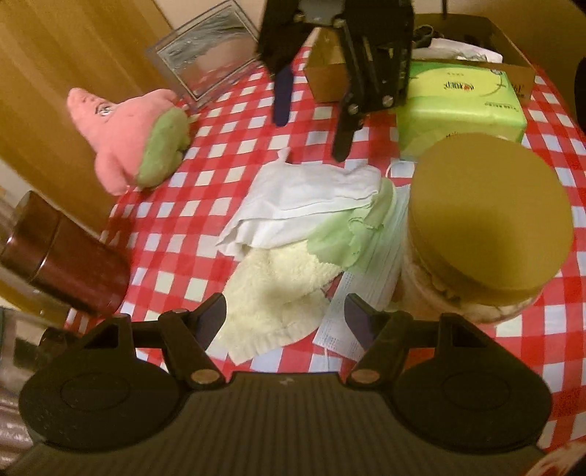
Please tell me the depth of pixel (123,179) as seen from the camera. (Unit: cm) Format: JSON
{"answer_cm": 34.5}
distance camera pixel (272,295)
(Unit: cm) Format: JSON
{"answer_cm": 23.8}
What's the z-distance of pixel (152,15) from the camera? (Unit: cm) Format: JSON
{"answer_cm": 42.7}
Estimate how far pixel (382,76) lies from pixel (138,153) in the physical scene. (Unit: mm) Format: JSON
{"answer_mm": 339}
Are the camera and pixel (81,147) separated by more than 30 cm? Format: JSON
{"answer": true}
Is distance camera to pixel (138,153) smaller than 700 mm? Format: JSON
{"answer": true}
